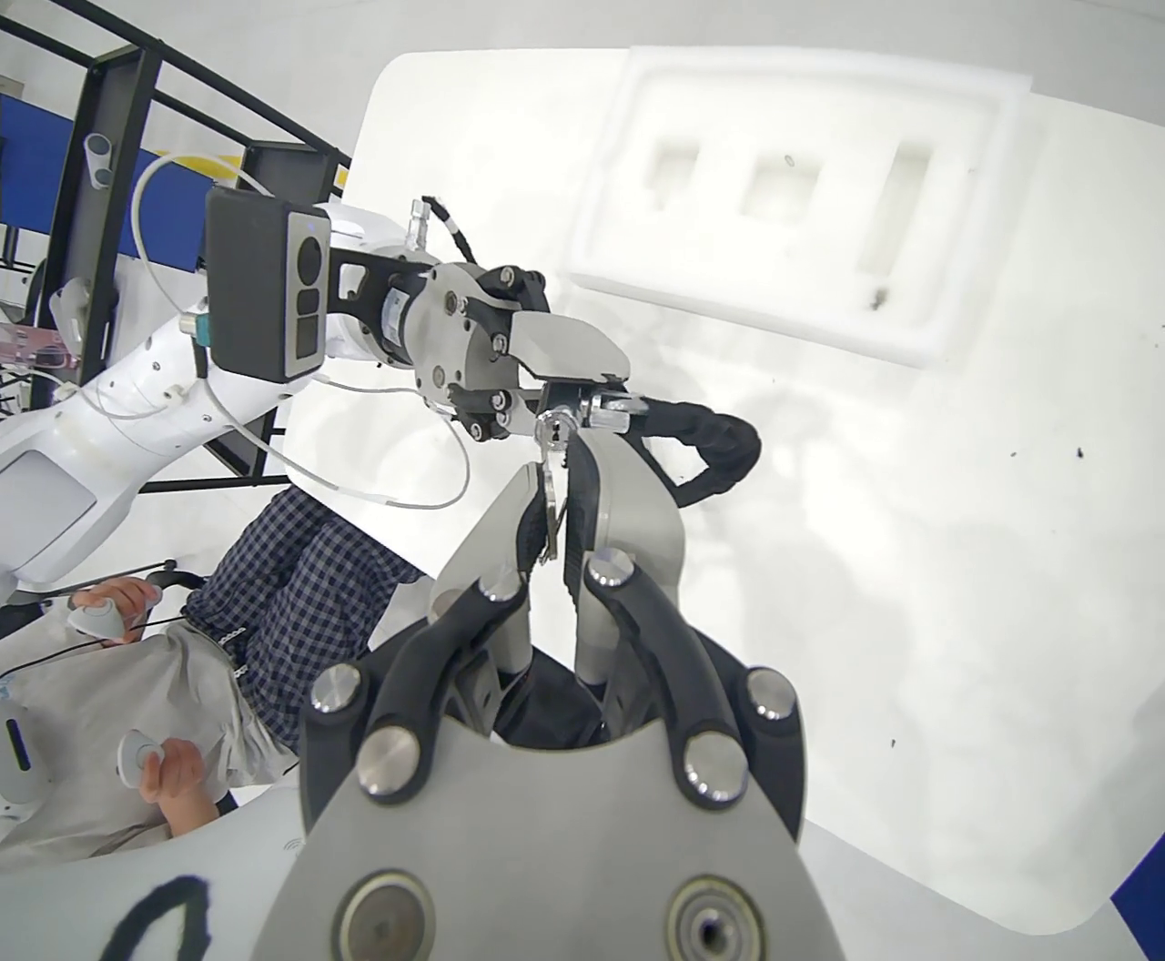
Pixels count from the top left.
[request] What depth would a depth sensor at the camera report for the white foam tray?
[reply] 319 mm
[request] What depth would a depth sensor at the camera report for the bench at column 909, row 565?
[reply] 326 mm
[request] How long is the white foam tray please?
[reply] 313 mm
